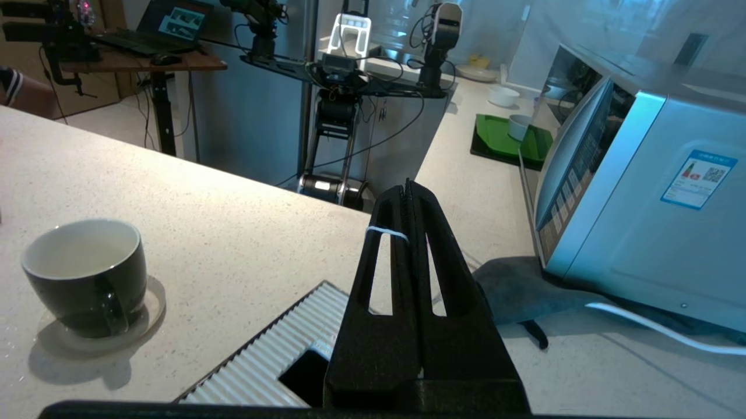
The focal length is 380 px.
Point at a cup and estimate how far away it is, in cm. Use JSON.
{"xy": [87, 277], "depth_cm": 31.8}
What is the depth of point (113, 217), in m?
0.530
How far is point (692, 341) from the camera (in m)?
0.412
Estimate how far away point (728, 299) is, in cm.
47.5
